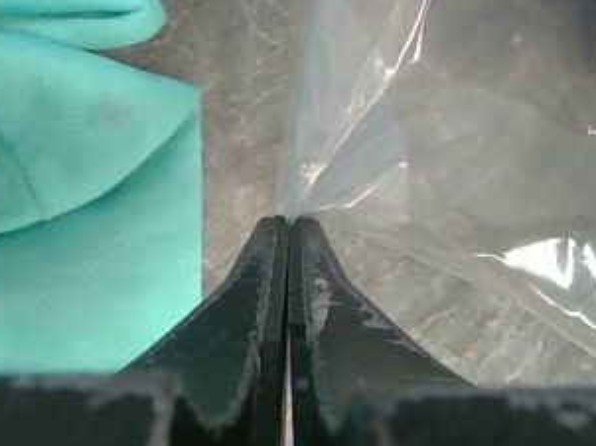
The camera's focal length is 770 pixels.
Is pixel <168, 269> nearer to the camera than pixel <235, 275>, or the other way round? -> pixel <235, 275>
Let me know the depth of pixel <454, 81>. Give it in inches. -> 7.8
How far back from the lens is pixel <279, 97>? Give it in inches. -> 7.2
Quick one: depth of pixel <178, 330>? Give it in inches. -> 3.8
